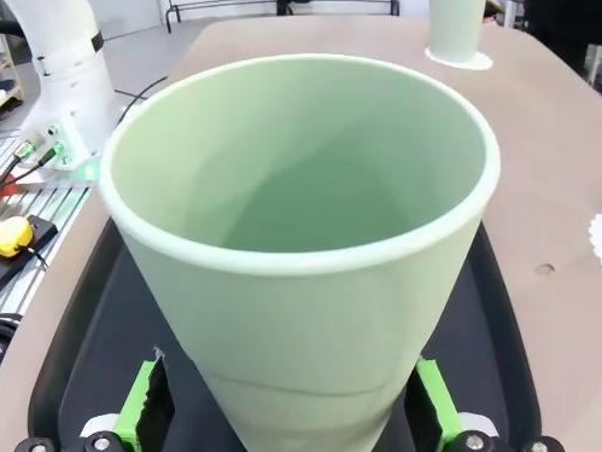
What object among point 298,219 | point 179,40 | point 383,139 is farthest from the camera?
point 179,40

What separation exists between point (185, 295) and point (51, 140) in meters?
0.651

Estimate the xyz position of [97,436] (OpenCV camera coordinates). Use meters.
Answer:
(-0.050, 0.051, 0.090)

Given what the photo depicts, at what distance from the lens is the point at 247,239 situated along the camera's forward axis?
15.3 centimetres

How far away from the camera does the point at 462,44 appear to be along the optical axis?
522 millimetres

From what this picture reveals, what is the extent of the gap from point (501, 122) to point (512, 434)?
0.330 metres

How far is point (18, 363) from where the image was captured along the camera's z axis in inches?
8.80

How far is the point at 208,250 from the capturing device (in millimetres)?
66

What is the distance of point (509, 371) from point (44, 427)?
0.817 ft

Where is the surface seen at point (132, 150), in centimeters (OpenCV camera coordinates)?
(-4.0, -1.8, 9.8)

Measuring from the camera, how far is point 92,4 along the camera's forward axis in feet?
11.641

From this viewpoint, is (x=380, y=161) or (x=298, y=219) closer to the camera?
(x=380, y=161)

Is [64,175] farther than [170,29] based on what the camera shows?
No

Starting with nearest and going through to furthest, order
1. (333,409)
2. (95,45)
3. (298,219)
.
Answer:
(333,409) < (298,219) < (95,45)

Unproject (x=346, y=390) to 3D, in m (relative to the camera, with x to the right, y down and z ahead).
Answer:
(0.011, 0.038, 0.096)

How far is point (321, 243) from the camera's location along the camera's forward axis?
0.157m

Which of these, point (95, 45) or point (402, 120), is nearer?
point (402, 120)

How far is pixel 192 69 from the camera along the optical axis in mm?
546

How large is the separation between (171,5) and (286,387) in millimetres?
4267

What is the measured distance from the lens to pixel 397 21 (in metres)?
0.688

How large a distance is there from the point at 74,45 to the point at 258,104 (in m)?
0.561

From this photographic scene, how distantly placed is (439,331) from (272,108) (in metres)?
0.169

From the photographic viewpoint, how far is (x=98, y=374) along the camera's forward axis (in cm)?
22.1
